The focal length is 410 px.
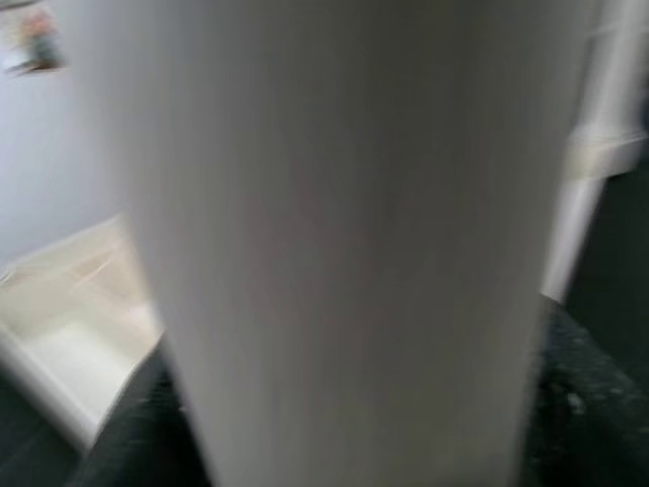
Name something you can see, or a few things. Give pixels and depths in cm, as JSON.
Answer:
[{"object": "leg", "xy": [345, 244], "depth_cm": 4.8}]

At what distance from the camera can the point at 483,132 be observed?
0.045 metres

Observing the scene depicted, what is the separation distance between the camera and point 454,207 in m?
0.047

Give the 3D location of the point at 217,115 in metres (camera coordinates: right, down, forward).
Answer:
(-0.012, -0.014, 0.046)

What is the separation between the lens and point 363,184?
4.6 centimetres

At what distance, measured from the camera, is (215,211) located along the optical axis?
0.051 meters

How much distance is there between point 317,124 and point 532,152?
0.084 feet

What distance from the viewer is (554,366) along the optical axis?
6.2 centimetres

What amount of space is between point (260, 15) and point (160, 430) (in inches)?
2.22

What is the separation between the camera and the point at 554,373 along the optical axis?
0.201 ft

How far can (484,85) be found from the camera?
43 mm

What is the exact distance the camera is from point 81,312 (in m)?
0.262

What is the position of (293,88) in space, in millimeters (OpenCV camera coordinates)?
(-3, -16, 43)

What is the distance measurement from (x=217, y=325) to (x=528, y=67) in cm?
5.0
